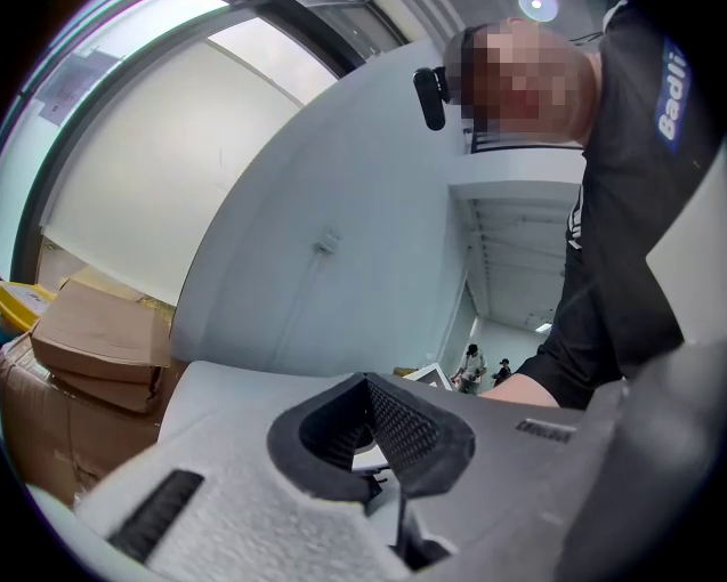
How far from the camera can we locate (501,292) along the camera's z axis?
9.795 ft

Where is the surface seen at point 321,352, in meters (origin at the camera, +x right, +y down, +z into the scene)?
(-0.182, 0.264, 0.709)

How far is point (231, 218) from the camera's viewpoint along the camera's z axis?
38.1 cm

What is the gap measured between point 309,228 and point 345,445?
0.61 meters

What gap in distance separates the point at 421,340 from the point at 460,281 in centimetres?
109.0

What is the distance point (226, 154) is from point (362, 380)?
3.262 ft

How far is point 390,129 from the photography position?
732 mm

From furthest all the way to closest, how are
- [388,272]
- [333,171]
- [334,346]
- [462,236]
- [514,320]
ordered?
[514,320]
[462,236]
[388,272]
[334,346]
[333,171]

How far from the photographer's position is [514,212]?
4.729 feet

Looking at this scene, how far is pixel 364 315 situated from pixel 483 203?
1.89 meters

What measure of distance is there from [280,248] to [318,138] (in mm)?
439

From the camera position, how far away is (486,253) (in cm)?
231.4

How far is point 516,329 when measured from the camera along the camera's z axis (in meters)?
3.48

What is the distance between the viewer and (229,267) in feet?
1.34

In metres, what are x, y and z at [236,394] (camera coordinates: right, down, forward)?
(-0.282, 0.232, 0.300)

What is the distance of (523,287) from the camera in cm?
244.9

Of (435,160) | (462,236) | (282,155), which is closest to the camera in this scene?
(282,155)

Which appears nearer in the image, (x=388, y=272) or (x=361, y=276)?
(x=361, y=276)

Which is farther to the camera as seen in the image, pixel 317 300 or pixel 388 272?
pixel 388 272

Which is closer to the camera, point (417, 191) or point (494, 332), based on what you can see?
point (417, 191)

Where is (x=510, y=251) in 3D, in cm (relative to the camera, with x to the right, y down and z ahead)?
(208.7, -55.5, 197.4)

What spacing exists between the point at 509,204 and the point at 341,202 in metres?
1.90

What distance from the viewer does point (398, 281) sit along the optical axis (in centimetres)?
102.7
